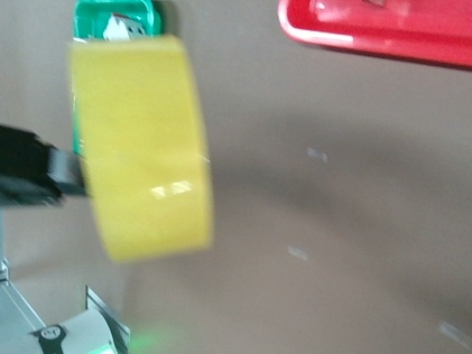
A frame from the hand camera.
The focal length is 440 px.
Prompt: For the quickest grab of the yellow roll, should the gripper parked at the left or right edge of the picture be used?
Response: left

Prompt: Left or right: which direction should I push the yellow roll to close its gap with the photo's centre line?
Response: right

